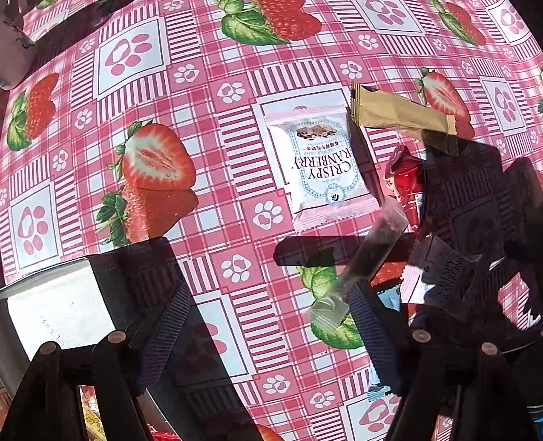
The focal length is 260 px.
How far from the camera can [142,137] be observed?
0.542 feet

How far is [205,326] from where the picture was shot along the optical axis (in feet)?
0.543

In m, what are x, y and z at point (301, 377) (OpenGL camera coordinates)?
(0.022, -0.115, -0.167)

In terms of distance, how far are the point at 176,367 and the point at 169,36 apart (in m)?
0.265

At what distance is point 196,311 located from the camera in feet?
0.543

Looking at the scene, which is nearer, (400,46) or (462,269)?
(462,269)

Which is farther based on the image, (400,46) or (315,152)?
(400,46)

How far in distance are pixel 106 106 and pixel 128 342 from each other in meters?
0.185

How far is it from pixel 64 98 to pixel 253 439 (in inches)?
13.54

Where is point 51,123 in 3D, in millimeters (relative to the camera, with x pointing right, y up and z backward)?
(-200, 87, -163)

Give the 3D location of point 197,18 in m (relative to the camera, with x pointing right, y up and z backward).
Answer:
(-0.065, 0.178, -0.174)

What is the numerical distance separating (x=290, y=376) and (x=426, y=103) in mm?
247

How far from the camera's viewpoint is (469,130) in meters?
0.184

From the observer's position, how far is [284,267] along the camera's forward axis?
170 millimetres

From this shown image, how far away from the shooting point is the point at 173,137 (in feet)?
0.551

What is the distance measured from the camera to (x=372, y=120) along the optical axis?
0.547ft

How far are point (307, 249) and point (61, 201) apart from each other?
196mm

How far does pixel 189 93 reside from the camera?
171 mm

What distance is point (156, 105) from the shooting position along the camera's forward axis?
0.549 feet

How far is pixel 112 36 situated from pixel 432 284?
1.132ft
